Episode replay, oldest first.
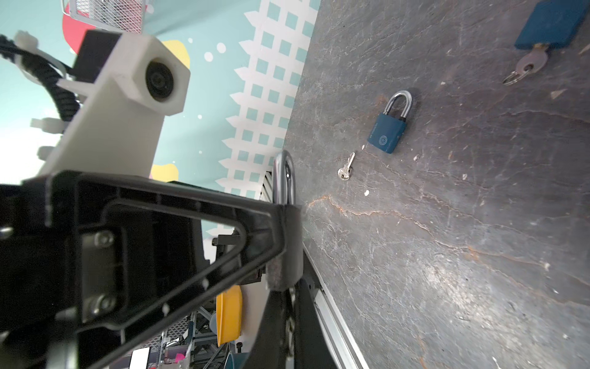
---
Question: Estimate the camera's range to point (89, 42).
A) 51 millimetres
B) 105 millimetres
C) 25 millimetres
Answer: B)

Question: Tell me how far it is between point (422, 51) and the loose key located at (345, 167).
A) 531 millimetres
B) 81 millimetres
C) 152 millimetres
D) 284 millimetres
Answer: C)

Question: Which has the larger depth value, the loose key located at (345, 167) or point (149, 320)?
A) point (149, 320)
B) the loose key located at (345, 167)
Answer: B)

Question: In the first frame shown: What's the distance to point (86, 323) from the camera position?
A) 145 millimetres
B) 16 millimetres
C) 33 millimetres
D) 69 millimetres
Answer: D)

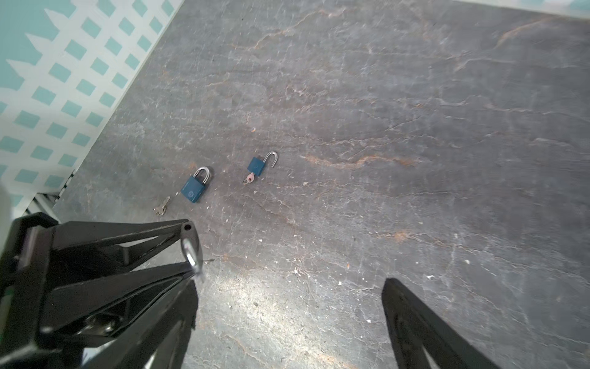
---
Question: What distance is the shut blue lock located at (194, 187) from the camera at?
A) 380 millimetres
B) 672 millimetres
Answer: A)

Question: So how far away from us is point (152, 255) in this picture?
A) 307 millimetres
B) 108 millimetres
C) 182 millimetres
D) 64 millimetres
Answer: C)

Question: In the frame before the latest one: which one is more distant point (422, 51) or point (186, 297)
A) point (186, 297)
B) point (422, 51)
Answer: B)

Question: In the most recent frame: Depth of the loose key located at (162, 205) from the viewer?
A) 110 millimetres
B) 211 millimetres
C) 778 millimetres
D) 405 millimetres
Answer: D)

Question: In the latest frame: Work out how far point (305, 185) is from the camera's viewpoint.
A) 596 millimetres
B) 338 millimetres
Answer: B)

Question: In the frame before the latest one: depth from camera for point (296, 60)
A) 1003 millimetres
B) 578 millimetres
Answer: B)

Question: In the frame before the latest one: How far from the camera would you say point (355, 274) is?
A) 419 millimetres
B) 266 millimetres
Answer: B)

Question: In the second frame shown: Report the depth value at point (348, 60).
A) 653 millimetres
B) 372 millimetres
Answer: B)

